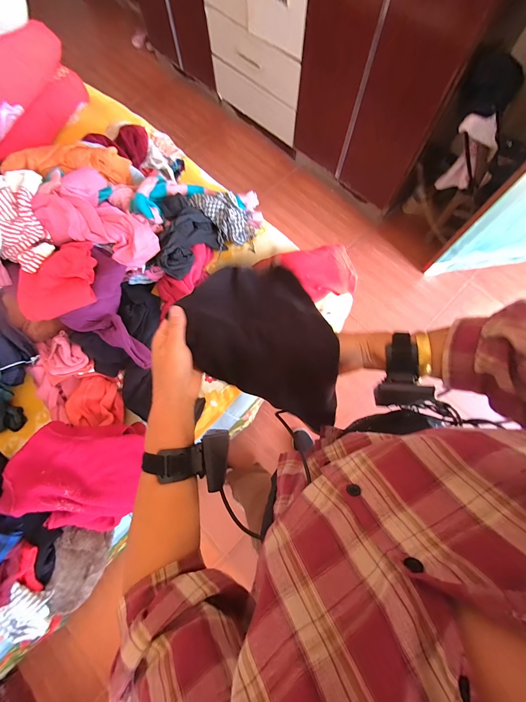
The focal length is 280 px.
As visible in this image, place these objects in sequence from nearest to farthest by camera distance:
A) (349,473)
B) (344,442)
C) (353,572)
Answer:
(353,572)
(349,473)
(344,442)

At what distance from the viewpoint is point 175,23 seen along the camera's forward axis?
1688mm

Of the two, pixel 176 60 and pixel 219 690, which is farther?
pixel 176 60

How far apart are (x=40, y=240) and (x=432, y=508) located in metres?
1.082

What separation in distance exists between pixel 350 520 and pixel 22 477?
794 mm

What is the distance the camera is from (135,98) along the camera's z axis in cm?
206.1

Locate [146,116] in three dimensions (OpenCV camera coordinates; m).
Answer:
(-0.831, -1.667, 2.011)

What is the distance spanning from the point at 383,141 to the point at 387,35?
341 millimetres

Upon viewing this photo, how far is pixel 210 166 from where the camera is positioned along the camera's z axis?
1847mm

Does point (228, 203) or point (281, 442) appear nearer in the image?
point (228, 203)

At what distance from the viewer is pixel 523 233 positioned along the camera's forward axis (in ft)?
4.357

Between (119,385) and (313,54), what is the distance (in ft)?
5.263

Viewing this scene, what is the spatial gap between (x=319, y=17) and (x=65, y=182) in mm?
1217

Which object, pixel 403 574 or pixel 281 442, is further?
pixel 281 442

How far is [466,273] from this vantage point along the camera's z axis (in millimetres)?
1599

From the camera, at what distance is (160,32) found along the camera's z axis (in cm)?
180.3

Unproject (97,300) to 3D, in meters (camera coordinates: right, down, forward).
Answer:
(-0.467, -0.143, 0.794)

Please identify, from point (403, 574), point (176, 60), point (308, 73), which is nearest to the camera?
point (403, 574)

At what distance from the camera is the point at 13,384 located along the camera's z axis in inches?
33.85

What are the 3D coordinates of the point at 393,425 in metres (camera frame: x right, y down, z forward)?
(0.199, 0.113, 0.430)

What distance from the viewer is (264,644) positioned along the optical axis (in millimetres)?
185

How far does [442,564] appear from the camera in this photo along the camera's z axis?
0.182m

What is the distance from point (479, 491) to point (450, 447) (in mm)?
33
